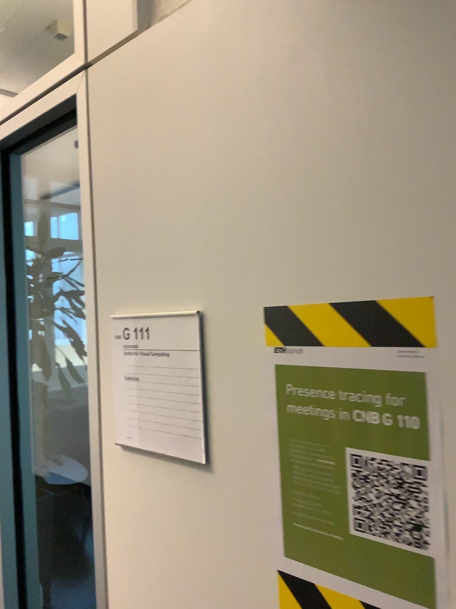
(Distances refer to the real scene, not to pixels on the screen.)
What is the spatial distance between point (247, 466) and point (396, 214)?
1.20 feet

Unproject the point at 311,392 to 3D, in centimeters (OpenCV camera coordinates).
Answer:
(10, 11, 59)

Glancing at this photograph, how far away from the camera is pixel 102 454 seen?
89cm

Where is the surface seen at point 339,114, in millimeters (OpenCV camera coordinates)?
(124, -202, 559)

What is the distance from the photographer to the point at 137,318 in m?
0.81

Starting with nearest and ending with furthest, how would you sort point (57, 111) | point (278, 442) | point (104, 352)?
1. point (278, 442)
2. point (104, 352)
3. point (57, 111)

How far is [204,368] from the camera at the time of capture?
71 cm

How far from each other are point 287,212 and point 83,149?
1.64ft

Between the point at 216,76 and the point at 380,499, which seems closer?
the point at 380,499

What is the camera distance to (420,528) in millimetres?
502

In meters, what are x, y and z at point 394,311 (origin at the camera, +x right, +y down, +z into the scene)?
(0.17, 0.01, 0.52)

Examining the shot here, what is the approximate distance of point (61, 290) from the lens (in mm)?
2867

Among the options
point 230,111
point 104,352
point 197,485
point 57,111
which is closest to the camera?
point 230,111

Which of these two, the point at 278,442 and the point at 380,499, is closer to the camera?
the point at 380,499

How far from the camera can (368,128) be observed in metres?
0.54

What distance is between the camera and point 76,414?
2791 millimetres

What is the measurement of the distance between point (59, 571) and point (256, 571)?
11.2 feet

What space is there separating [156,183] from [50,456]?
2.39 metres

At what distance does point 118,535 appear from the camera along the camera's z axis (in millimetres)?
857

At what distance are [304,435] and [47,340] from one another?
2.52 m

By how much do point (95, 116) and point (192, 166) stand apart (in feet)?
0.93

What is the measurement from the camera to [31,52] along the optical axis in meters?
2.49

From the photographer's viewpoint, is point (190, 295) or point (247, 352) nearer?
point (247, 352)
